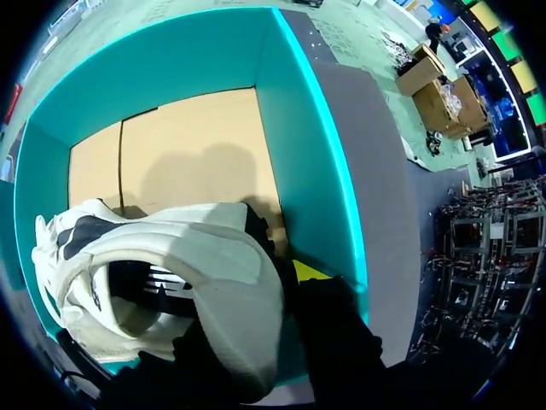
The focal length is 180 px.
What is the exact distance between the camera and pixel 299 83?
0.331 feet

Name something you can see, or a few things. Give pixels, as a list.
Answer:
- shoe (171, 273)

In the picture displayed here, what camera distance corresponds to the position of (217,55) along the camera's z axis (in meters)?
0.148

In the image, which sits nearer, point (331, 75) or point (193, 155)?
point (193, 155)

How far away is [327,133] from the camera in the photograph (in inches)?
3.53

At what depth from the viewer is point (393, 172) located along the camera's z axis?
27.4cm

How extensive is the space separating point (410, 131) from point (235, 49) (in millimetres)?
1871

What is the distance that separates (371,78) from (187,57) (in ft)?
1.205

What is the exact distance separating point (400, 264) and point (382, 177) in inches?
6.53

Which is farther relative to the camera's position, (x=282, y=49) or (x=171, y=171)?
(x=171, y=171)

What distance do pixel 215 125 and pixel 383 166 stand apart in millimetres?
271

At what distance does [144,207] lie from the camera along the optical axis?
7.15 inches

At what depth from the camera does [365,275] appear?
8.6cm

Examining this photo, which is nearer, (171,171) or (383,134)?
(171,171)

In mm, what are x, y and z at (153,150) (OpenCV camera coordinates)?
(-160, -59, 189)

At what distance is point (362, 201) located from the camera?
252 millimetres

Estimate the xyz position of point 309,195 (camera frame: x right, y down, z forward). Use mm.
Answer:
(23, -1, 128)

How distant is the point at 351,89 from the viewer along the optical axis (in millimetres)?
278
